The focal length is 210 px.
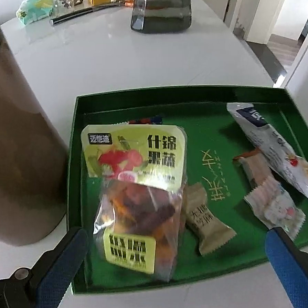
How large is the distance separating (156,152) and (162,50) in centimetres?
30.3

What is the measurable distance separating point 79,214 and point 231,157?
18.2cm

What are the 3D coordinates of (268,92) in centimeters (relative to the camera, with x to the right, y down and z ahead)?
(16.6, -9.4, 27.2)

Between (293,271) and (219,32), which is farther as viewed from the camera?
(219,32)

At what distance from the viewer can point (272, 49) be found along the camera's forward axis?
6.217 feet

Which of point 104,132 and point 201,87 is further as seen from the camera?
point 201,87

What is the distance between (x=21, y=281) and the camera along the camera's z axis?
0.06m

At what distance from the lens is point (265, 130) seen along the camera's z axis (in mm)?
225

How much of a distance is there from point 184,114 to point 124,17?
363 mm

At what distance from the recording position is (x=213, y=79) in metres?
0.32

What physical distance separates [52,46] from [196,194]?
430mm

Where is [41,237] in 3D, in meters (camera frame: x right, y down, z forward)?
(-0.121, 0.085, 0.188)

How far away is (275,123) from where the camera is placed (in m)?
0.27

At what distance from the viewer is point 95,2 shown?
0.50 metres

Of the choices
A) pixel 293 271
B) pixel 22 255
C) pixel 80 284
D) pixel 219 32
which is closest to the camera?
pixel 293 271

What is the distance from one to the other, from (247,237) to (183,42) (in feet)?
1.21

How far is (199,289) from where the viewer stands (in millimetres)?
170

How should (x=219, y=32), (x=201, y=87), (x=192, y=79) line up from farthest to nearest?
(x=219, y=32) > (x=192, y=79) > (x=201, y=87)

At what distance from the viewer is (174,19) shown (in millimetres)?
379

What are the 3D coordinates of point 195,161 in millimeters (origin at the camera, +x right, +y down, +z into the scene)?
(47, 8, 236)

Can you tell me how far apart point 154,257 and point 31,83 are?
353 mm

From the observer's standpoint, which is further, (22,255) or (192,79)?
(192,79)

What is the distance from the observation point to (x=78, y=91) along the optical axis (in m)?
0.30
